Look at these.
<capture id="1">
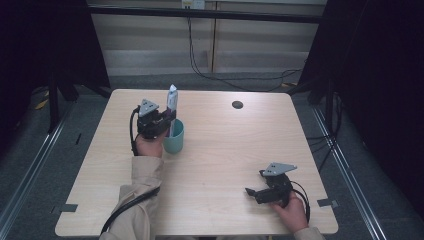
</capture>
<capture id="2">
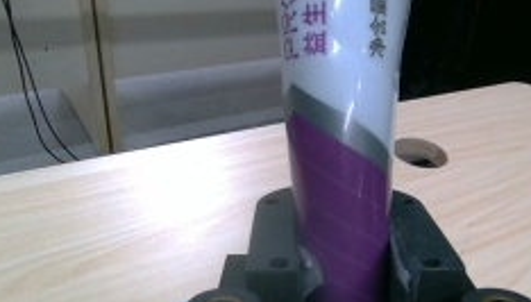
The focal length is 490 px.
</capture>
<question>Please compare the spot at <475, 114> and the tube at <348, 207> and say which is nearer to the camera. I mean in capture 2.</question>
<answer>the tube at <348, 207></answer>
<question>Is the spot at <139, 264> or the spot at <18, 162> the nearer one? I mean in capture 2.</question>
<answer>the spot at <139, 264></answer>
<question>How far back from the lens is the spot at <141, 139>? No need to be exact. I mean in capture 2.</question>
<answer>63 inches</answer>
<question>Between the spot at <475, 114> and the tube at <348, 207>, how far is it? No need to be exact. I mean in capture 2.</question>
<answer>18 inches</answer>
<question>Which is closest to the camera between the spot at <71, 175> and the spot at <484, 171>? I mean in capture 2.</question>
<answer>the spot at <71, 175></answer>
